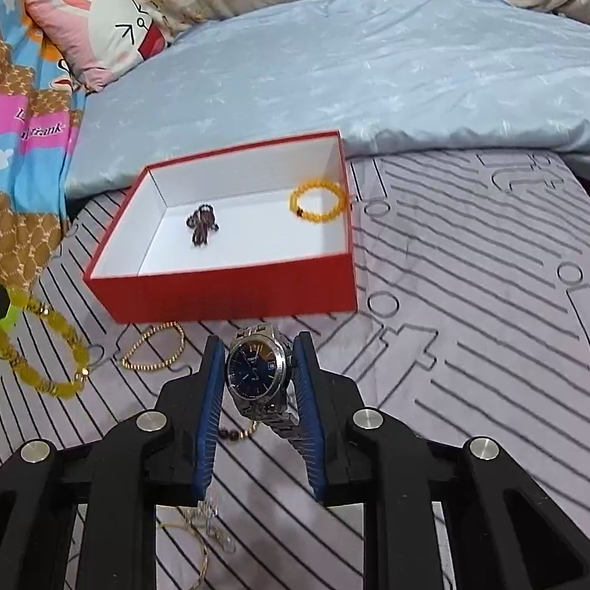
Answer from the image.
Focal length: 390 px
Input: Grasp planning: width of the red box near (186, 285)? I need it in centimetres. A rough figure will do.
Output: 25 centimetres
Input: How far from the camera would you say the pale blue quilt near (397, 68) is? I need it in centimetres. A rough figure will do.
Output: 54 centimetres
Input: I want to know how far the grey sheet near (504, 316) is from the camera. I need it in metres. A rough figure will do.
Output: 0.25 metres
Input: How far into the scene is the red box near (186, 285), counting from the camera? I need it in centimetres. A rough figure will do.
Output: 29 centimetres
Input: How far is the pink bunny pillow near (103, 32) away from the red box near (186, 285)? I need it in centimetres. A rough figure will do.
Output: 89 centimetres
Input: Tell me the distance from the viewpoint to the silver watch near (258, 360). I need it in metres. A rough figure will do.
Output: 0.11 metres
